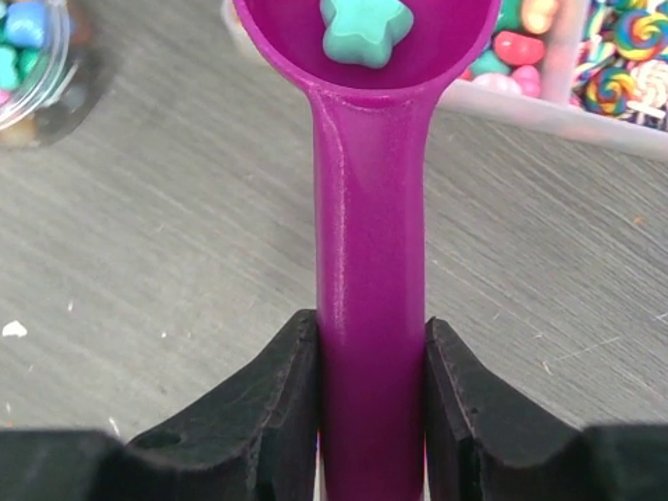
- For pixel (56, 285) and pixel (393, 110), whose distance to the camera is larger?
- Pixel (56, 285)
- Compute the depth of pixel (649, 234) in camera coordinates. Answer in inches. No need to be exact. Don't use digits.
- Twelve inches
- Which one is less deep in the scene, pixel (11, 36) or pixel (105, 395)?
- Pixel (11, 36)
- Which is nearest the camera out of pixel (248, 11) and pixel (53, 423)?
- Pixel (248, 11)
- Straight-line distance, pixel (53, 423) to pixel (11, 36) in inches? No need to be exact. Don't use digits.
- Seven inches
